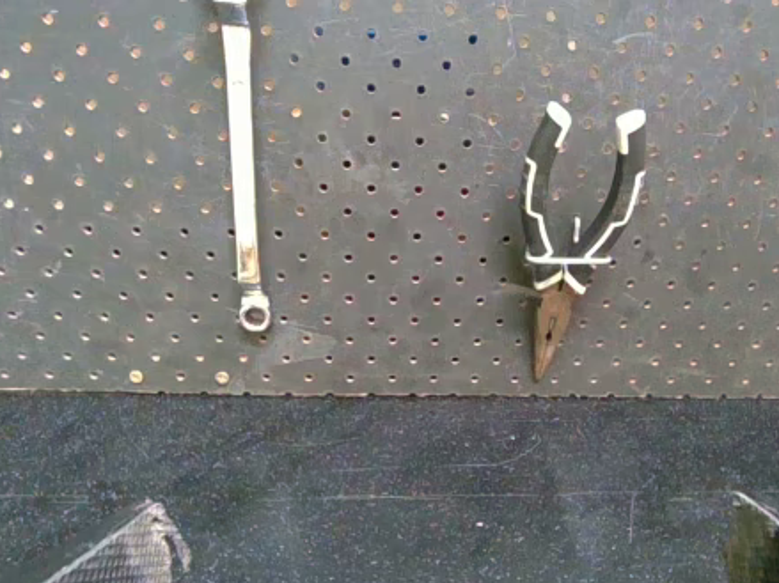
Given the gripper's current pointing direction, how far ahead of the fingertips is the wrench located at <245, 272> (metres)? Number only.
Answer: 0.214
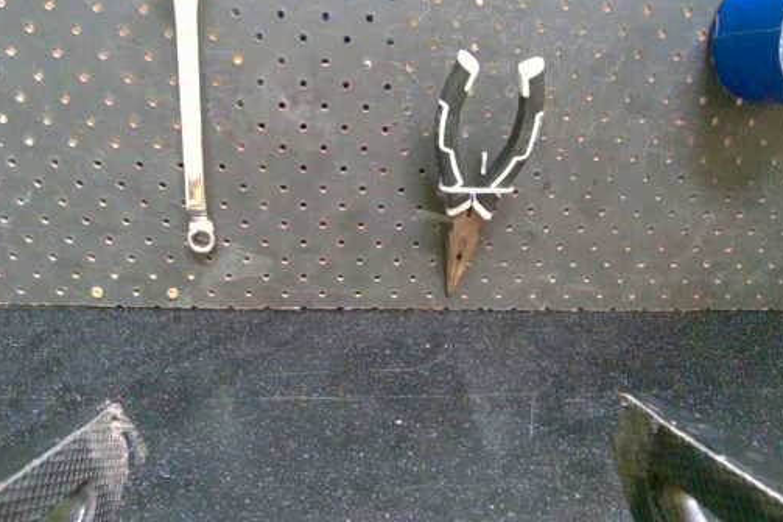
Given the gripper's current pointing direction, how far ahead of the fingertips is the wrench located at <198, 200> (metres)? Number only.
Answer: 0.214
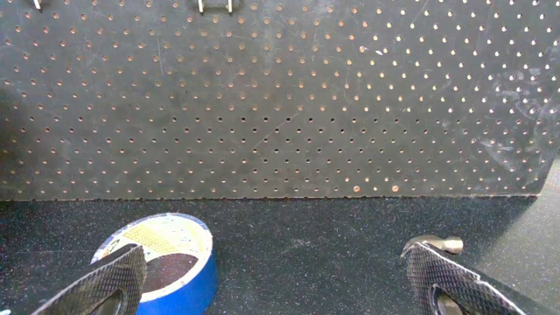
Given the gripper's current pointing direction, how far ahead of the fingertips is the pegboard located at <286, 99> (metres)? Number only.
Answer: 0.239
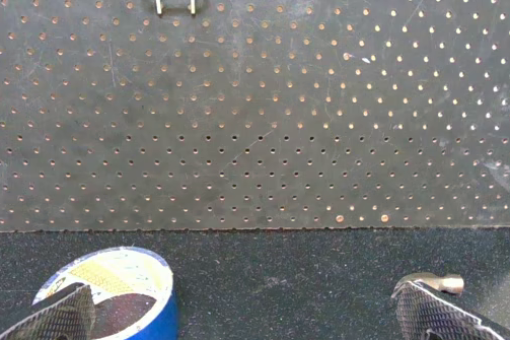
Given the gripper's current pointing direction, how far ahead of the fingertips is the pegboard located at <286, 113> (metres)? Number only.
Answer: 0.240
